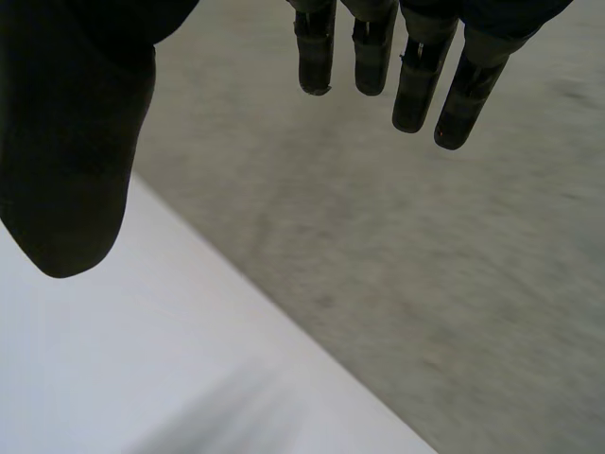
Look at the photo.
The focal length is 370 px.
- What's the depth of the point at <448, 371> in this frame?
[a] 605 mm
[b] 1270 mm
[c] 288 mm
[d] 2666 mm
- [a] 605 mm
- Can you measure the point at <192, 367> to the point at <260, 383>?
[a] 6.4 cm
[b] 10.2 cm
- [b] 10.2 cm
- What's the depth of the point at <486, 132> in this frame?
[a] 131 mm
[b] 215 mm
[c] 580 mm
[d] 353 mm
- [c] 580 mm
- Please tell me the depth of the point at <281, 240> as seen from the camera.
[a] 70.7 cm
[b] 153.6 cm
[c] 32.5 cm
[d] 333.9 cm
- [a] 70.7 cm
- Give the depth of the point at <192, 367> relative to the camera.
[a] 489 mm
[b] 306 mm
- [a] 489 mm
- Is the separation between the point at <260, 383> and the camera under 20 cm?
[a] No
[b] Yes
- [a] No
